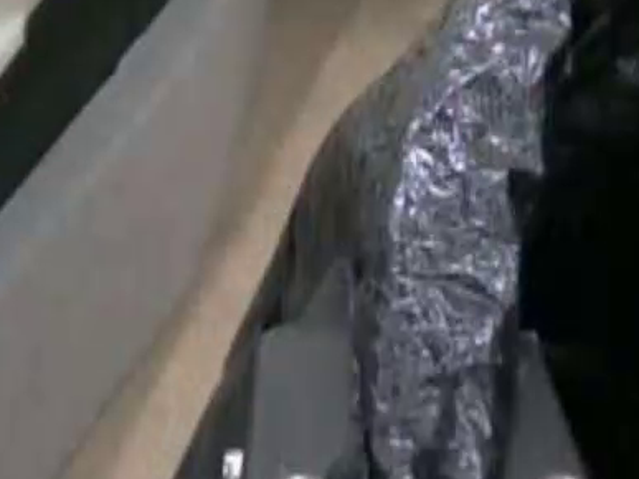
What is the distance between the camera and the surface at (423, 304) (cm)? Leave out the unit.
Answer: 10.4
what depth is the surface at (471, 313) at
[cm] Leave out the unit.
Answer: 10.3
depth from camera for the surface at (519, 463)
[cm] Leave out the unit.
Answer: 9.7
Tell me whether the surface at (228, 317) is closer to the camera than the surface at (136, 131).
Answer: No
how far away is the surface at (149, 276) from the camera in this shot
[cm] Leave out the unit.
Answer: 69.4
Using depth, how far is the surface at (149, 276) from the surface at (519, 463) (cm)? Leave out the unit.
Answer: 62.1
